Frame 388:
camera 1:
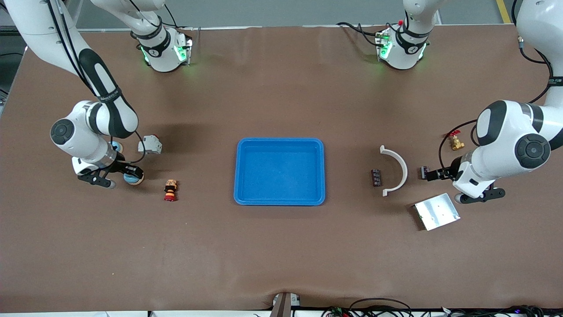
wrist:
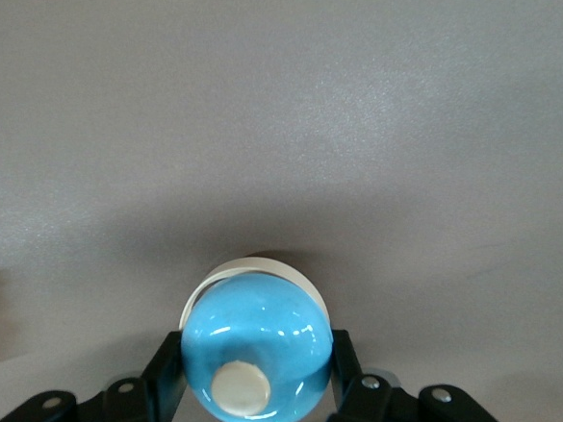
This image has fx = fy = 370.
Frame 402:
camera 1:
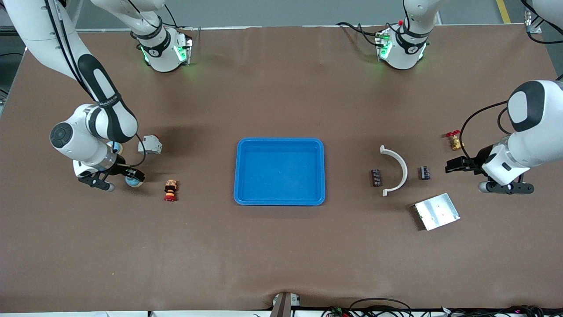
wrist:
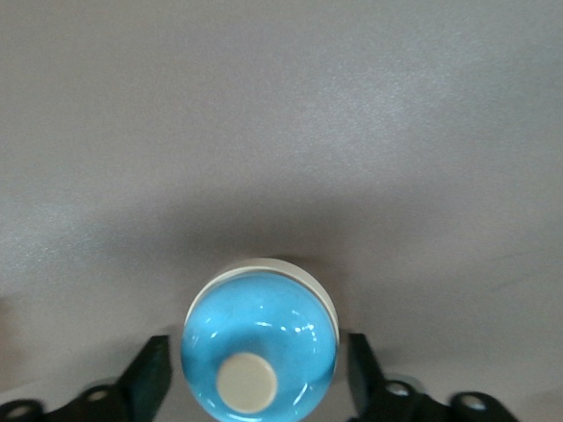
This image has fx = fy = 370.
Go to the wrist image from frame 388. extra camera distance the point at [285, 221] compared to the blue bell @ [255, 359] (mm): 42
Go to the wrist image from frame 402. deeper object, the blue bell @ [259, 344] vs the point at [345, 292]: point at [345, 292]
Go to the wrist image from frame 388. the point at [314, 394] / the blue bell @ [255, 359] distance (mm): 26
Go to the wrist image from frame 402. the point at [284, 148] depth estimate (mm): 151
